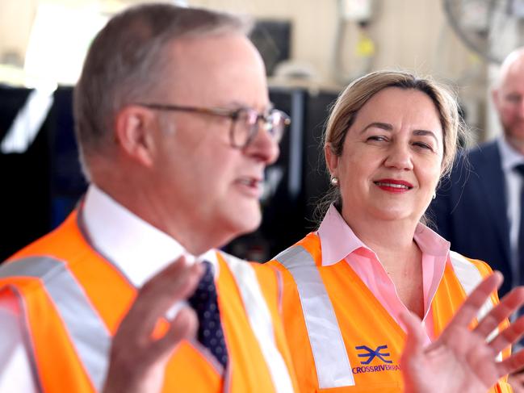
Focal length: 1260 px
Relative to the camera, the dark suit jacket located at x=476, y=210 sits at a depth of 2.48 meters.
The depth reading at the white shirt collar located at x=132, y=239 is 1.42 meters.
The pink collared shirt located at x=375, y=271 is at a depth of 1.89 meters.
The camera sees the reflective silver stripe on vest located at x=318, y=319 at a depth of 1.80 meters.
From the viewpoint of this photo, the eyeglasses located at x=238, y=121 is 1.43 meters away.
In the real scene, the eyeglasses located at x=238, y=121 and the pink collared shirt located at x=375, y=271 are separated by 0.53 meters, point to point.
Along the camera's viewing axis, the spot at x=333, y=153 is 2.01 meters out.
